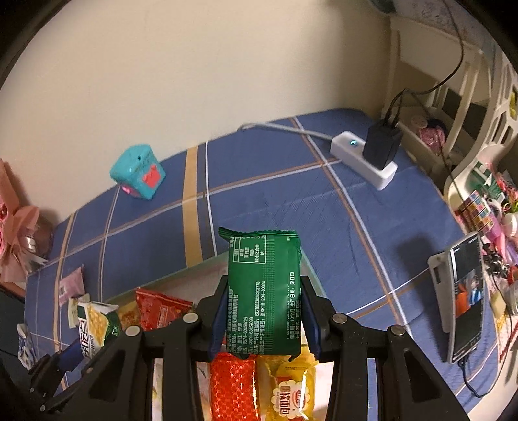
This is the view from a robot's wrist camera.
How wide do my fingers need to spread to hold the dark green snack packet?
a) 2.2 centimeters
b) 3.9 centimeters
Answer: b
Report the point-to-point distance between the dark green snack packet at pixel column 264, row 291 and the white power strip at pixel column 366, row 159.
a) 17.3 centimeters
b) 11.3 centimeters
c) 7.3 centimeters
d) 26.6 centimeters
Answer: d
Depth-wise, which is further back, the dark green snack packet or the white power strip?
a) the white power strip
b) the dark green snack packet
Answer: a
